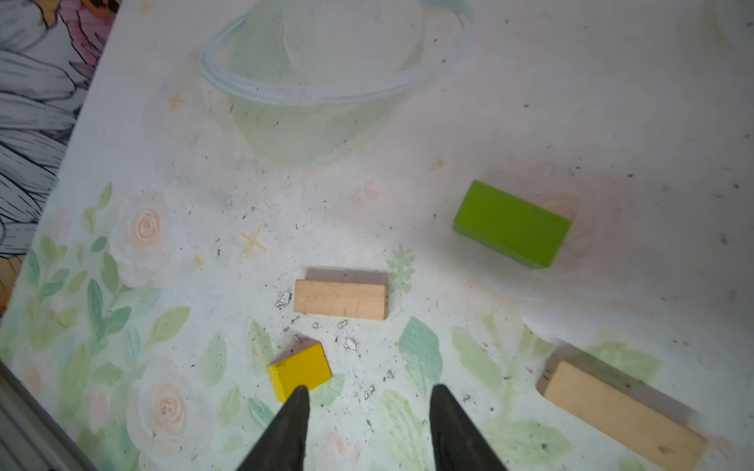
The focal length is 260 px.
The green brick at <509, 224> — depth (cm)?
16.1 centimetres

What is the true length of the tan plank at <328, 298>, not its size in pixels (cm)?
7.5 centimetres

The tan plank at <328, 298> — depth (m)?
0.206 metres

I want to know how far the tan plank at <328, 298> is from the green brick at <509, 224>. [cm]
13.5 centimetres

